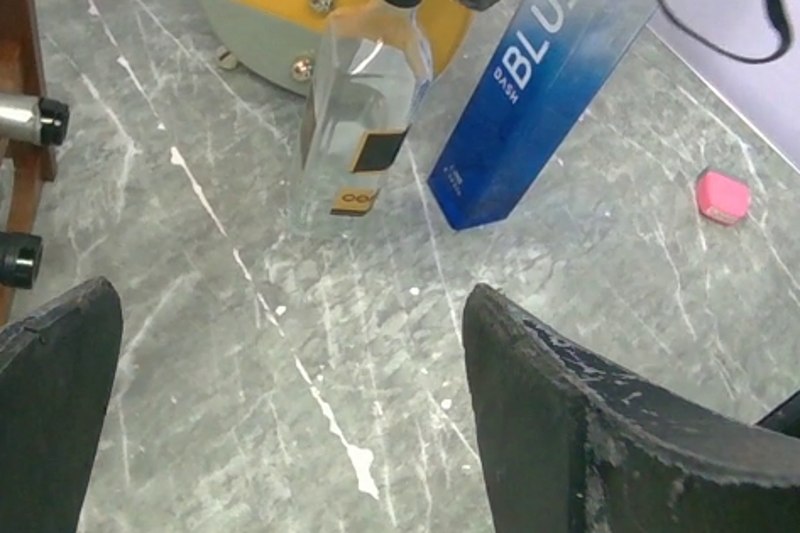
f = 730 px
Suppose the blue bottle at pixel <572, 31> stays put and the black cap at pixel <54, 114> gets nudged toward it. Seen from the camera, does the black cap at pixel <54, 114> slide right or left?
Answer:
right
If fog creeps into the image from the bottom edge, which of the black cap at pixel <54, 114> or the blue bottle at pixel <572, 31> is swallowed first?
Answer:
the black cap
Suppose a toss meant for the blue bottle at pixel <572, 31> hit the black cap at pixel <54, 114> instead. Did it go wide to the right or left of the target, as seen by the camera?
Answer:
left
